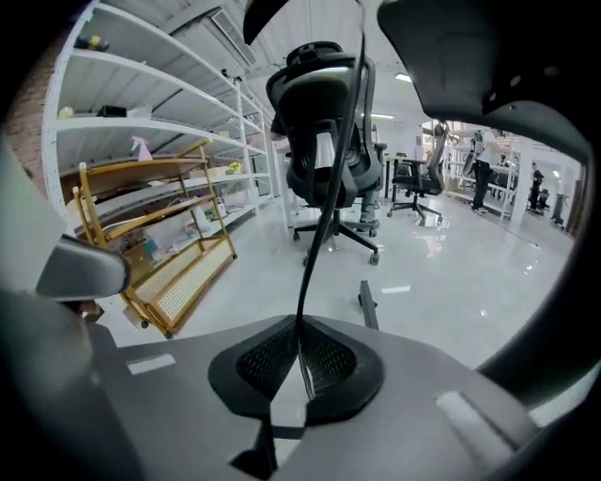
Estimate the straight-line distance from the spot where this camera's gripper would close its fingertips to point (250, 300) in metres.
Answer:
0.580

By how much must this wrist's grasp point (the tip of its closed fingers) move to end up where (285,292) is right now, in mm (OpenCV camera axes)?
(-61, 173, 516)

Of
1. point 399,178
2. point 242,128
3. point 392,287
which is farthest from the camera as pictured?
point 242,128

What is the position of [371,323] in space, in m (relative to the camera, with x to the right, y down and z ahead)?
(0.188, 0.215, 0.325)

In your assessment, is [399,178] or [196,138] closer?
[196,138]

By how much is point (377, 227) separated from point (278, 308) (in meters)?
1.040

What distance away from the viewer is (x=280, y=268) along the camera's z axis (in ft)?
2.614

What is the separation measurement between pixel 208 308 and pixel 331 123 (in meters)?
0.973

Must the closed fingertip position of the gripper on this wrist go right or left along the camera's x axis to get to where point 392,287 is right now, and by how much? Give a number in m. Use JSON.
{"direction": "right", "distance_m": 0.420}

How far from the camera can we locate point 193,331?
0.448 meters

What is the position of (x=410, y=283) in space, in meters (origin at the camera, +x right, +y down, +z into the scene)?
(0.516, 0.189, 0.554)

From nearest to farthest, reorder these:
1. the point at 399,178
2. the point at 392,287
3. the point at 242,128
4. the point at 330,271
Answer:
the point at 392,287 → the point at 330,271 → the point at 399,178 → the point at 242,128

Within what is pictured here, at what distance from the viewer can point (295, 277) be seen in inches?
27.97

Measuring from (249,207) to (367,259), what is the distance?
1.573m

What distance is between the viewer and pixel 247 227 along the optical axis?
1.543 m

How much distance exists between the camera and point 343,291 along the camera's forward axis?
1.922 feet

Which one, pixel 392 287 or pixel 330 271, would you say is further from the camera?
pixel 330 271

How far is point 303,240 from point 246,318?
2.266 ft

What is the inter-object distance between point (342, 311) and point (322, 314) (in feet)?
0.249

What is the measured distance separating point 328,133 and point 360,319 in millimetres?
744

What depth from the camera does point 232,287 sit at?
67.9cm

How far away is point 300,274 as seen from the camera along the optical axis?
2.373 feet

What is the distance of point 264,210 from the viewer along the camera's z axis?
2.195 meters

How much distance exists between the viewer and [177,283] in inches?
18.87

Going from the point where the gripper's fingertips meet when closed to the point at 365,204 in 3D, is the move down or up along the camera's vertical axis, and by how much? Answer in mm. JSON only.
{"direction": "up", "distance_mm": 361}

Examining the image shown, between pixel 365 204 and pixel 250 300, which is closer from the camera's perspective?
pixel 250 300

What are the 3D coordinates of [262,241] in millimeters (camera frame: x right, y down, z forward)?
(-316, -9, 1143)
